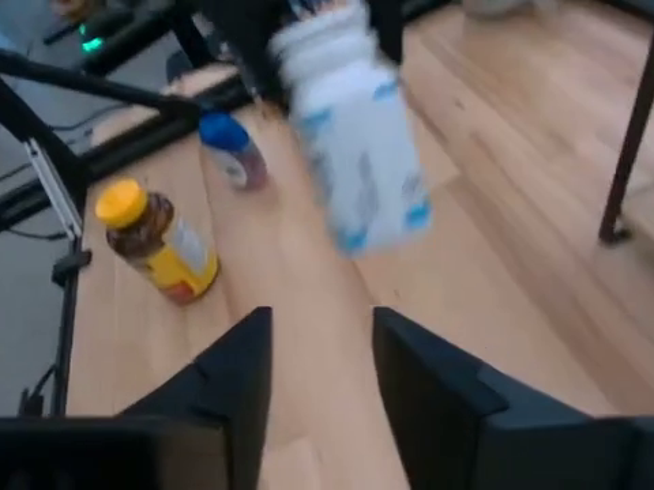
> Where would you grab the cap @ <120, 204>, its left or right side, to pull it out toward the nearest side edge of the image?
Left.
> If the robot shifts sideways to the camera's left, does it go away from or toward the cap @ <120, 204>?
Toward.
